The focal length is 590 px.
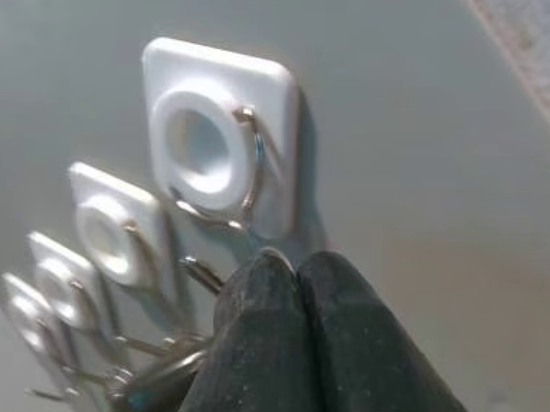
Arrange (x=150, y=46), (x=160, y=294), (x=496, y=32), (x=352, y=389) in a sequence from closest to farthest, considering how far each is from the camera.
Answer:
(x=352, y=389) < (x=496, y=32) < (x=150, y=46) < (x=160, y=294)

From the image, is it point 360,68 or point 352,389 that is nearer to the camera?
point 352,389

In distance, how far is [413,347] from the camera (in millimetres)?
71

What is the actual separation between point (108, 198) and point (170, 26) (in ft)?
0.21

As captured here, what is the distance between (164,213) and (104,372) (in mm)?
114

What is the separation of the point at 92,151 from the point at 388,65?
103 mm

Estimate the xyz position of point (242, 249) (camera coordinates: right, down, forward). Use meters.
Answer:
(-0.008, 0.011, 0.141)

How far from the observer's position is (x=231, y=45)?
118 millimetres

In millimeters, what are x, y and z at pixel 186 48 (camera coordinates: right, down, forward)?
(-19, -33, 125)

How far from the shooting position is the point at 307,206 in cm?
12.2

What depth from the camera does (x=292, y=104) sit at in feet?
0.37

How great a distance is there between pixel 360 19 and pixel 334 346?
5.5cm

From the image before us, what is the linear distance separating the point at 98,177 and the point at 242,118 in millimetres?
69

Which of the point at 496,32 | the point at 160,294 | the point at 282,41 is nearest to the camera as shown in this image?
the point at 496,32

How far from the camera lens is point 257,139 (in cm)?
12.1

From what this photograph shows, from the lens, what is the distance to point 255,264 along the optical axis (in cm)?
10.0

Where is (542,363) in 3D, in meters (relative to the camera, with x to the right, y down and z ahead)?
(0.047, 0.028, 0.101)

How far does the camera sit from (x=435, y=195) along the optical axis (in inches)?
3.93

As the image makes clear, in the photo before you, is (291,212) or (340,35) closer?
(340,35)

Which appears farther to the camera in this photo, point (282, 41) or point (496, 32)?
point (282, 41)

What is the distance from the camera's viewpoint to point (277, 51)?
0.363 feet

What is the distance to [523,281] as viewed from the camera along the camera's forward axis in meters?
0.10

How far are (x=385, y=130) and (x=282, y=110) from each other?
0.072 ft
